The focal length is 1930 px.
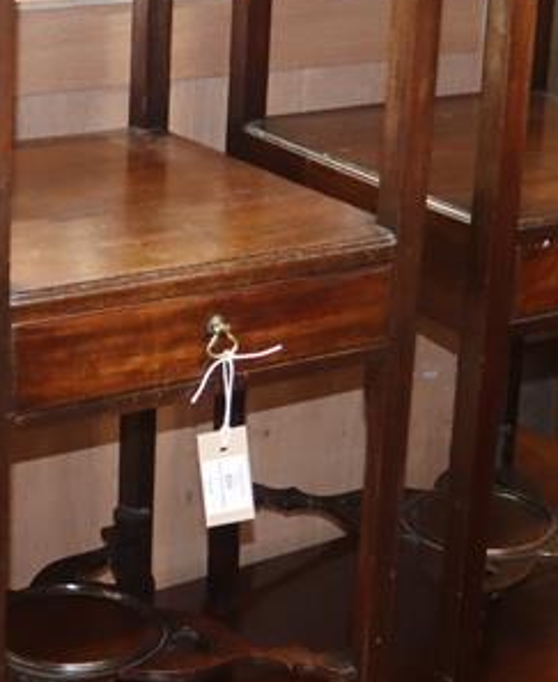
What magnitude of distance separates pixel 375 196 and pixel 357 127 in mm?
168

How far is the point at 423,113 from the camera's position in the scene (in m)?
1.28

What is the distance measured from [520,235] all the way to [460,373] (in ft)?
0.36

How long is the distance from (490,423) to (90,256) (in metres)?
0.34

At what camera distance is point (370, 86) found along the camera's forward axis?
1.82 m

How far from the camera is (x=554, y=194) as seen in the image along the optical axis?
56.4 inches

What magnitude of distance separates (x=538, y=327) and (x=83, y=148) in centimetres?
38

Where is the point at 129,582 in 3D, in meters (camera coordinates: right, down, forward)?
(-0.13, 0.21, 1.65)

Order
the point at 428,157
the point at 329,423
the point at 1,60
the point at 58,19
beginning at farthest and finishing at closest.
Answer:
the point at 329,423
the point at 58,19
the point at 428,157
the point at 1,60

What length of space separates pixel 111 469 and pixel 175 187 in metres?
0.41

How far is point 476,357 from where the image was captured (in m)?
1.38

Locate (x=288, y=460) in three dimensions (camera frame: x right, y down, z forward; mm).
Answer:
(9, 116, 1877)

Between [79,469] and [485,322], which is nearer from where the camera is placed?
[485,322]

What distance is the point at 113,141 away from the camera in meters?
1.53

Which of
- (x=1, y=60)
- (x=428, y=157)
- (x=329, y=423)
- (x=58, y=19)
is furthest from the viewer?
(x=329, y=423)

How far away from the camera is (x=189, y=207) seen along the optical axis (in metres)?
1.35

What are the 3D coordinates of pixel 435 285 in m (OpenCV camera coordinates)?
(0.12, -0.04, 1.43)

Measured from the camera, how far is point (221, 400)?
138 cm

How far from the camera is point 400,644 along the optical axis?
1718 mm

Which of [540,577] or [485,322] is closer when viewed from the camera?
[485,322]

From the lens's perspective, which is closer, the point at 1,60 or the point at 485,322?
the point at 1,60

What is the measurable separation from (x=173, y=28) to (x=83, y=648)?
540 millimetres

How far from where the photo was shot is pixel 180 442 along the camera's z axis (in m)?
1.78
